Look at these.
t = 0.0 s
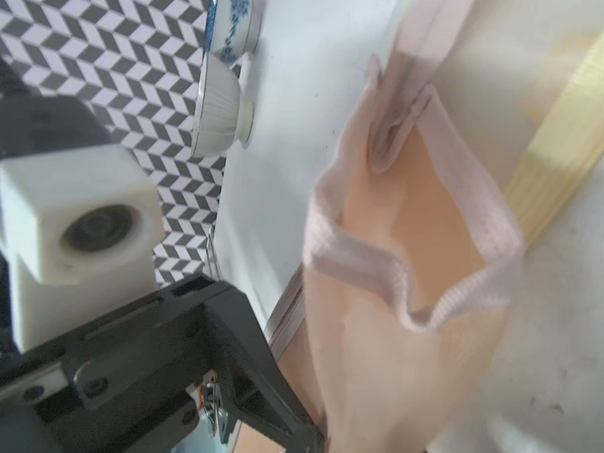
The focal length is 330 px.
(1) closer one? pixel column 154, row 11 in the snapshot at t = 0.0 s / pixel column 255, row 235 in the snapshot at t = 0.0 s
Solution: Weighing pixel column 154, row 11 in the snapshot at t = 0.0 s against pixel column 255, row 235 in the snapshot at t = 0.0 s for camera distance, the nearer is pixel column 255, row 235 in the snapshot at t = 0.0 s.
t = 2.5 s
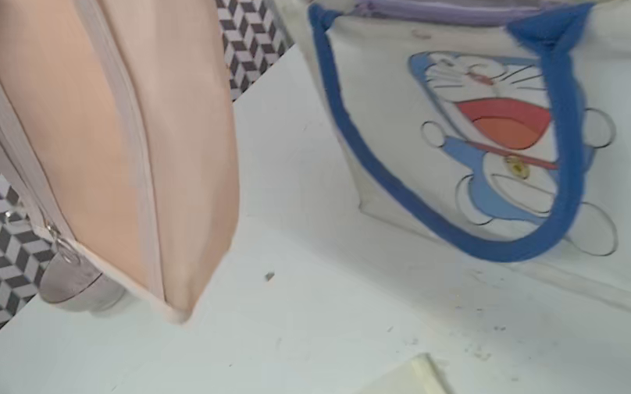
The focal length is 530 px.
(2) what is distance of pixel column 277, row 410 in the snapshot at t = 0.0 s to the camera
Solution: Pixel column 277, row 410 in the snapshot at t = 0.0 s has a depth from the camera of 13 cm.
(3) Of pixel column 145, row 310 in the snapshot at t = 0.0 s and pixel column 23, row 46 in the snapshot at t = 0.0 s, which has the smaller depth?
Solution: Depth-wise, of pixel column 145, row 310 in the snapshot at t = 0.0 s and pixel column 23, row 46 in the snapshot at t = 0.0 s, the nearer is pixel column 145, row 310 in the snapshot at t = 0.0 s.
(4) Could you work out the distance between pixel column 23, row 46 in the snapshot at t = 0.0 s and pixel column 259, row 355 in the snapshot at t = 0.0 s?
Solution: The distance separating pixel column 23, row 46 in the snapshot at t = 0.0 s and pixel column 259, row 355 in the snapshot at t = 0.0 s is roughly 54 cm.
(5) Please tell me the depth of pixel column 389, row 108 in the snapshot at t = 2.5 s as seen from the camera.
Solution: Measured from the camera, pixel column 389, row 108 in the snapshot at t = 2.5 s is 38 cm away.
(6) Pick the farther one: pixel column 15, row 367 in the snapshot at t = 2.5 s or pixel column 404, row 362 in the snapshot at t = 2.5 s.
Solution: Between pixel column 15, row 367 in the snapshot at t = 2.5 s and pixel column 404, row 362 in the snapshot at t = 2.5 s, the object deeper in the scene is pixel column 15, row 367 in the snapshot at t = 2.5 s.
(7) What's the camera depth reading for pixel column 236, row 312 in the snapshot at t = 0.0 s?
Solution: Along the camera's viewing axis, pixel column 236, row 312 in the snapshot at t = 0.0 s is 16 cm out.
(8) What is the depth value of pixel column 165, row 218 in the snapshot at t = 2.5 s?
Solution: Pixel column 165, row 218 in the snapshot at t = 2.5 s lies at roughly 20 cm from the camera.
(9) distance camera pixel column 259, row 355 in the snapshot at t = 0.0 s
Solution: Measured from the camera, pixel column 259, row 355 in the snapshot at t = 0.0 s is 14 cm away.
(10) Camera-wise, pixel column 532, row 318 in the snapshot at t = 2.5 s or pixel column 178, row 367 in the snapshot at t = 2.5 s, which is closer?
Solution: Depth-wise, of pixel column 532, row 318 in the snapshot at t = 2.5 s and pixel column 178, row 367 in the snapshot at t = 2.5 s, the nearer is pixel column 532, row 318 in the snapshot at t = 2.5 s.
